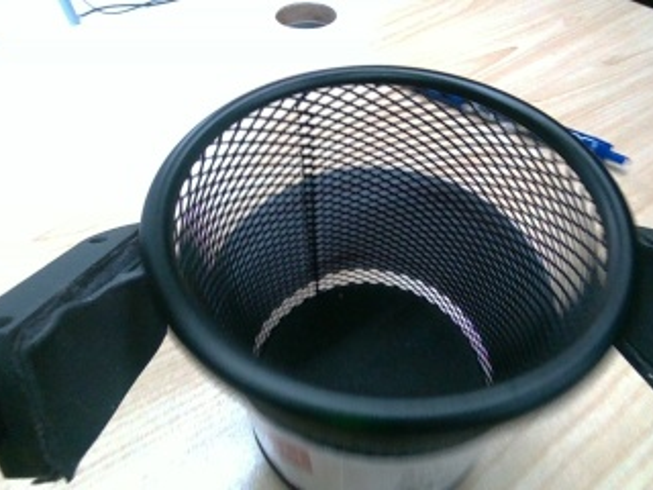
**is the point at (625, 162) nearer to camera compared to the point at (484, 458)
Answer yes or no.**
no

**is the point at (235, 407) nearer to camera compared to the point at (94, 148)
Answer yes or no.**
yes

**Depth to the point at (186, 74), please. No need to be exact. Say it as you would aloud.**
three hundred one millimetres

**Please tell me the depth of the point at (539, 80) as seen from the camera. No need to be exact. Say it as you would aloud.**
two hundred eighty-seven millimetres

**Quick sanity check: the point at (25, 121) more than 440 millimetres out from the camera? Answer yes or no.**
no

